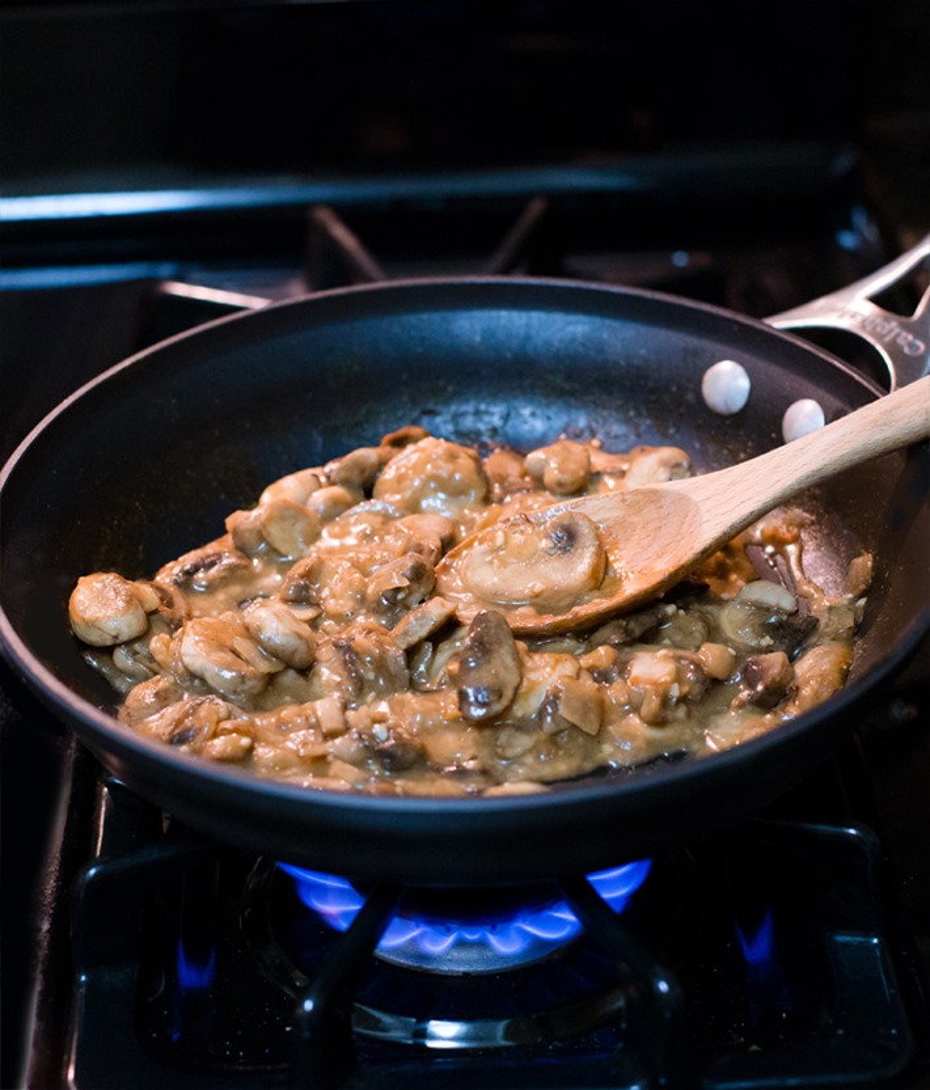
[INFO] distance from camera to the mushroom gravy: 54.7 centimeters
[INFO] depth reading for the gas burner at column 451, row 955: 51.3 centimeters
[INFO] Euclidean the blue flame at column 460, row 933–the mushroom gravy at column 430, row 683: 7.4 centimeters
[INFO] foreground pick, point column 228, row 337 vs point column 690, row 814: Point column 690, row 814
